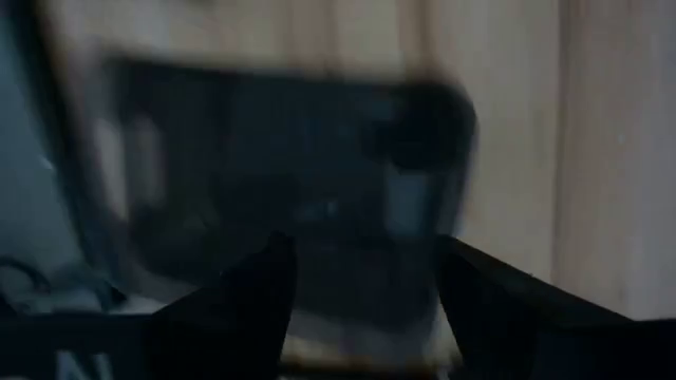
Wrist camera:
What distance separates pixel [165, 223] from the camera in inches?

Approximately 11.2 inches

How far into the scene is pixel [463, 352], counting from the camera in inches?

Approximately 3.5 inches

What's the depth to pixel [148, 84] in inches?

Approximately 10.2 inches

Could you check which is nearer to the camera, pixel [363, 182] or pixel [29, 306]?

Pixel [363, 182]

